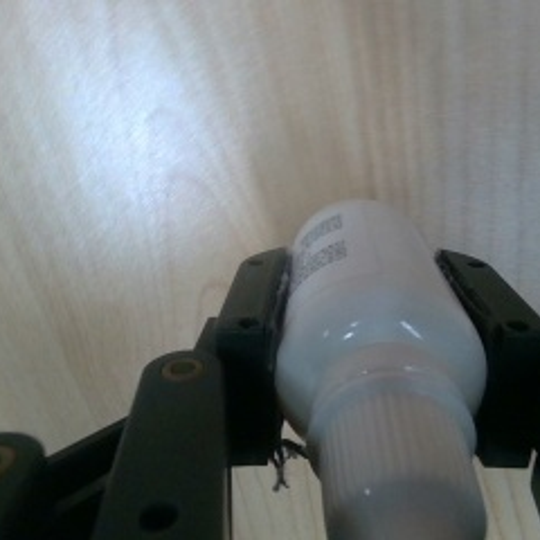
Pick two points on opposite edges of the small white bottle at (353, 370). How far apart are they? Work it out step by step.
Actual size ≈ 3.2 cm
Edge pixels: (277, 370), (487, 370)
Size in pixels = 487 - 277 = 210 px
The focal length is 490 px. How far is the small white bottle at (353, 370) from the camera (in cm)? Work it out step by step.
Distance from the camera = focal length * actual size / size in pixels = 490 * 3.2 / 210 = 7.5 cm
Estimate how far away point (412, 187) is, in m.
0.123
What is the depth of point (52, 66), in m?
0.107
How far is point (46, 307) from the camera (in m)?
0.130
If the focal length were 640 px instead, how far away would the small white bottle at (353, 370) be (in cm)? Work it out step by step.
Distance from the camera = focal length * actual size / size in pixels = 640 * 3.2 / 210 = 9.8 cm
